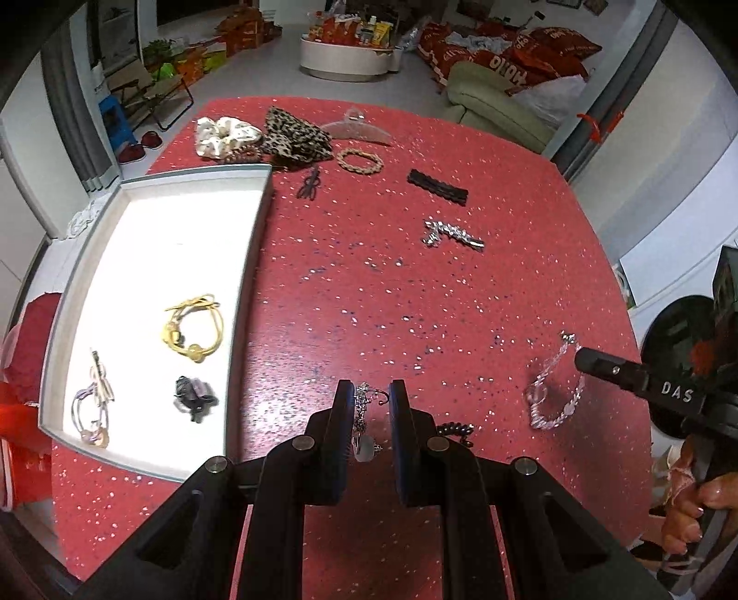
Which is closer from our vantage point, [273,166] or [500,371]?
[500,371]

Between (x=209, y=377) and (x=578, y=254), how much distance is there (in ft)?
1.661

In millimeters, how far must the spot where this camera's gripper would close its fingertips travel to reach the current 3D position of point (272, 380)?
105

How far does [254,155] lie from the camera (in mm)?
297

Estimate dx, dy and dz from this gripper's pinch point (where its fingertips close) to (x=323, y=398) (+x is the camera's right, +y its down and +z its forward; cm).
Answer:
(-3.6, 2.7, 7.4)

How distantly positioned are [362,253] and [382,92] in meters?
2.190

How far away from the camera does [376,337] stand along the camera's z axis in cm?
23.5

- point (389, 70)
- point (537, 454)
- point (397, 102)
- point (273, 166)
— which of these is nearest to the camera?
point (537, 454)

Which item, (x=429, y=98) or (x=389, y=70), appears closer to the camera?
(x=429, y=98)

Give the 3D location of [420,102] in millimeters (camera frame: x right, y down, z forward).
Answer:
(375, -1644, 1727)

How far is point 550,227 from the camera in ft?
1.213

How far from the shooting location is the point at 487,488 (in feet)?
0.213

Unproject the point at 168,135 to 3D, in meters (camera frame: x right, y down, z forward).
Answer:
(-1.227, -1.086, 1.117)

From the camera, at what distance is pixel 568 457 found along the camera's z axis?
21.7 cm

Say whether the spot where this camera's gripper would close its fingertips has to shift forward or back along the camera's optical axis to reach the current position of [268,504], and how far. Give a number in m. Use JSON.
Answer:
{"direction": "back", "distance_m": 0.078}

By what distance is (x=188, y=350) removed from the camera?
0.187m

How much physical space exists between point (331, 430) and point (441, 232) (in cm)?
26.4

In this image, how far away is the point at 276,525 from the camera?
0.047 m

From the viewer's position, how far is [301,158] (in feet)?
0.968

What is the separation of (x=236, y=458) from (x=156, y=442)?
0.072 meters

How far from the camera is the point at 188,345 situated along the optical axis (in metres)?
0.194

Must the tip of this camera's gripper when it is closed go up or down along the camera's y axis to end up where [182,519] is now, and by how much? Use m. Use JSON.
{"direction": "down", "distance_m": 0.017}

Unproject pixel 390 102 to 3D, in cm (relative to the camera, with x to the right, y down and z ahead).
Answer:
(13.3, -153.3, 162.6)

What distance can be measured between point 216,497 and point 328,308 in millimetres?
191

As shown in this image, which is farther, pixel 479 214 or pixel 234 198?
pixel 479 214

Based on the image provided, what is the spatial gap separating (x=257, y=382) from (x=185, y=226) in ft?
0.599

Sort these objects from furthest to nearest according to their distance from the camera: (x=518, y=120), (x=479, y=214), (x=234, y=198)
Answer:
1. (x=518, y=120)
2. (x=479, y=214)
3. (x=234, y=198)
